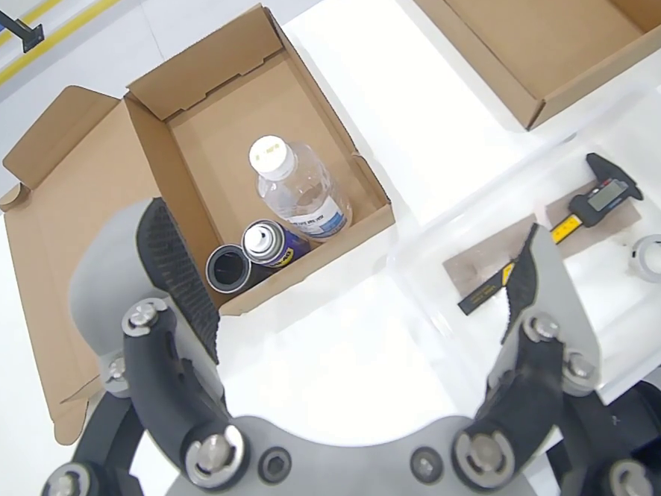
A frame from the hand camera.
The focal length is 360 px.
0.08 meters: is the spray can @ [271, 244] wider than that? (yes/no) no
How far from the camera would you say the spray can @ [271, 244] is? 0.331 meters
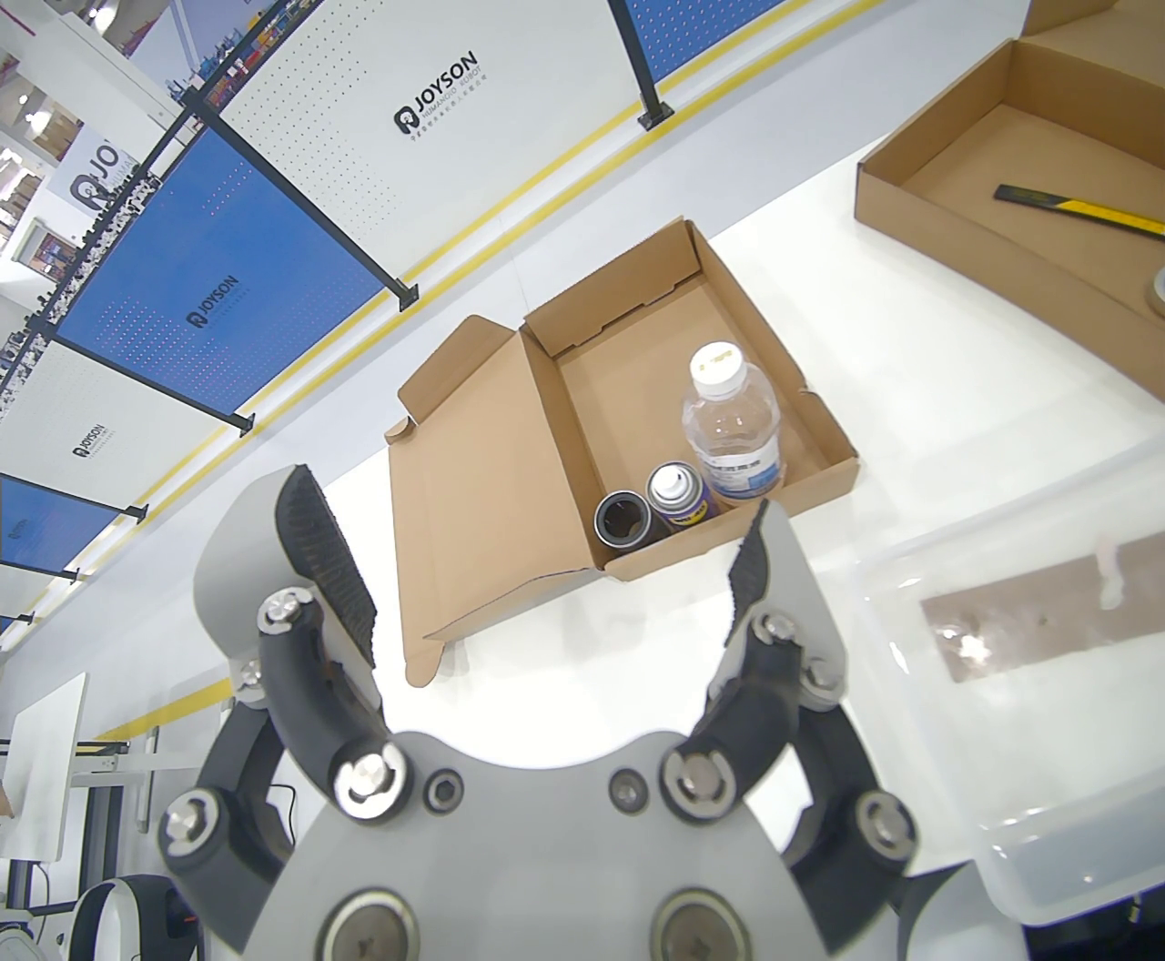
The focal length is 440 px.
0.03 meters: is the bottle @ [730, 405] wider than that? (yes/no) yes
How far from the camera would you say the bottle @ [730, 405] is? 0.267 meters
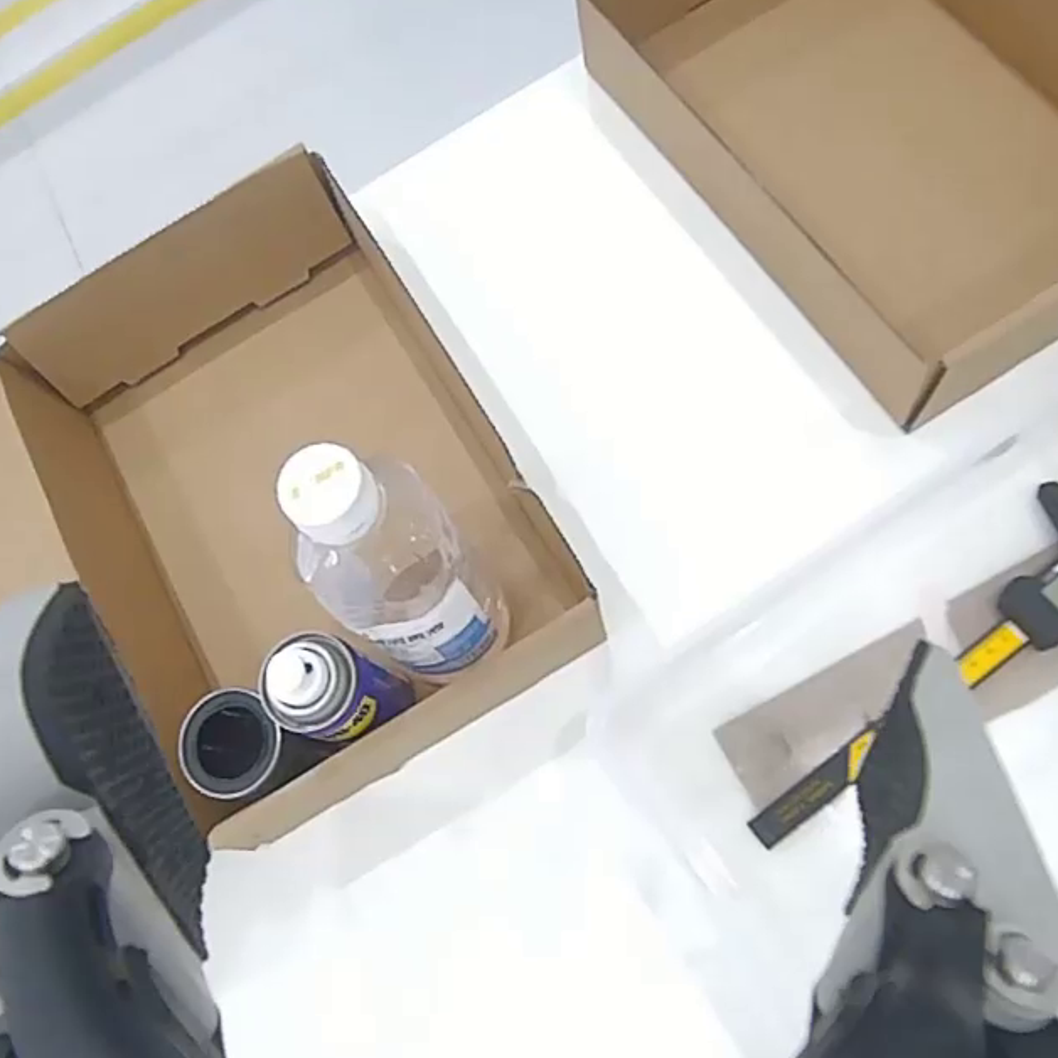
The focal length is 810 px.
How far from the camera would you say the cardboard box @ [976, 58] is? 0.470 meters
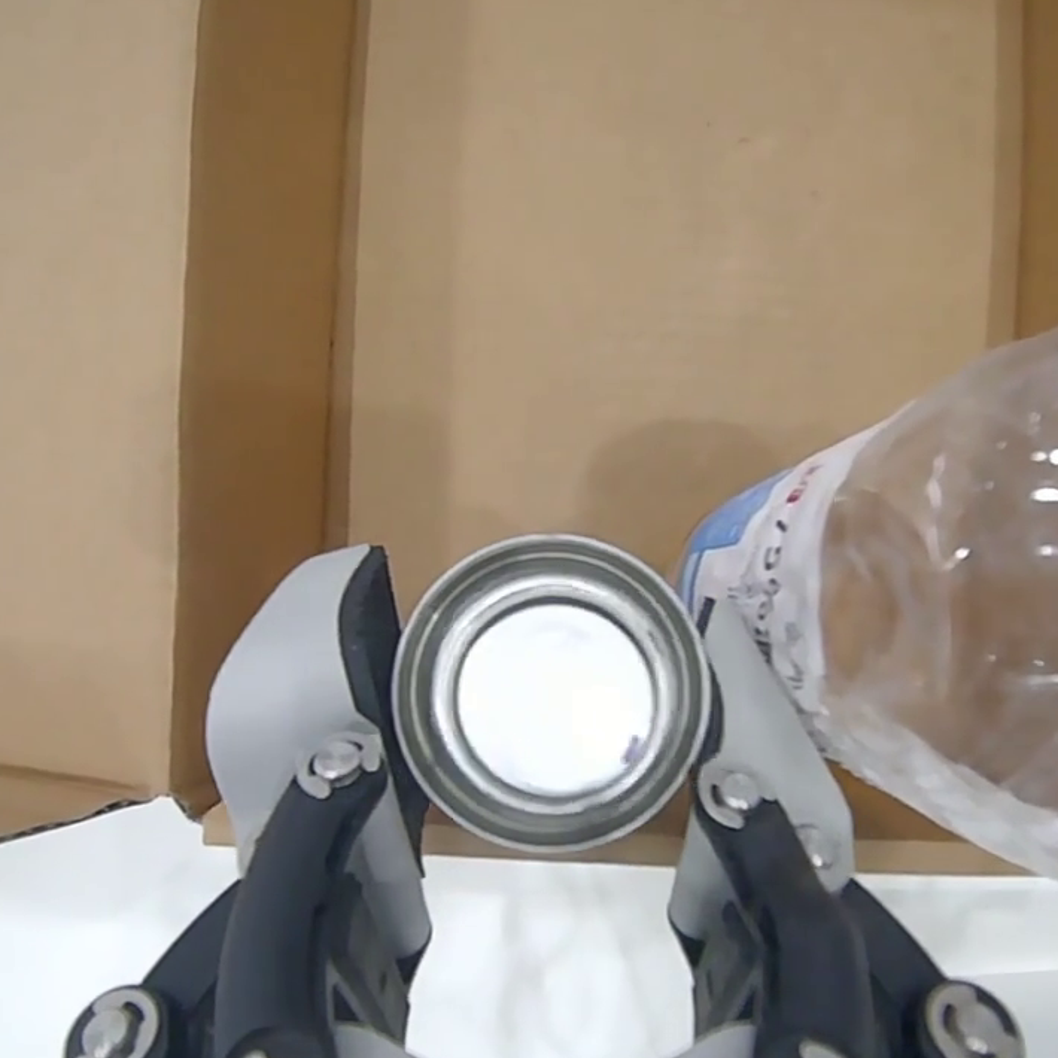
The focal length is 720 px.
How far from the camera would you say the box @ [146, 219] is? 0.143 meters
